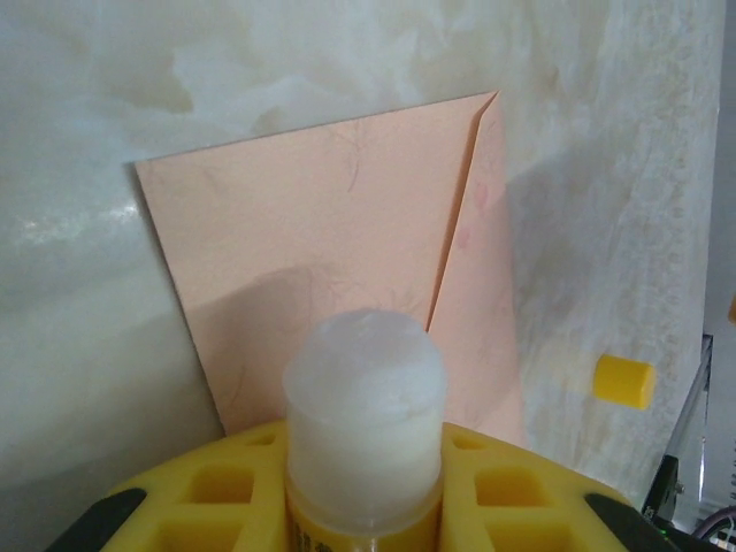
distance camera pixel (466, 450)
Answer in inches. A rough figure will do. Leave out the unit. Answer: 3
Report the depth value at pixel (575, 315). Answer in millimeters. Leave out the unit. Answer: 217
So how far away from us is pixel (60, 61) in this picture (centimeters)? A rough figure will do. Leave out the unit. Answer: 6
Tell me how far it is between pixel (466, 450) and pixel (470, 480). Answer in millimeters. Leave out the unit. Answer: 8
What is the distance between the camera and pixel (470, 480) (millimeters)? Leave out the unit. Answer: 69
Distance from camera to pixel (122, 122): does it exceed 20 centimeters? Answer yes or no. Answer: no
